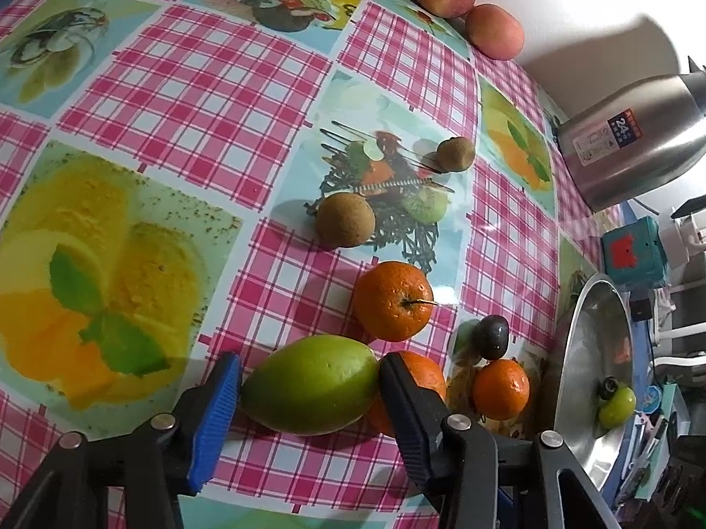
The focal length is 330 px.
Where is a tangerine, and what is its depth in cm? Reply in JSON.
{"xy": [394, 300], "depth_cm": 13.2}
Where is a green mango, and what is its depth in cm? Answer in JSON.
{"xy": [317, 384], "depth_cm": 10.7}
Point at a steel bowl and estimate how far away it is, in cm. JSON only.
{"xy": [581, 331], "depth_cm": 23.2}
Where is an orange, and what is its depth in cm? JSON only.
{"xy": [501, 384], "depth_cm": 14.8}
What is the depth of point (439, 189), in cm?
19.1
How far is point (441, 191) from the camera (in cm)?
19.2
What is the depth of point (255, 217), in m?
0.149
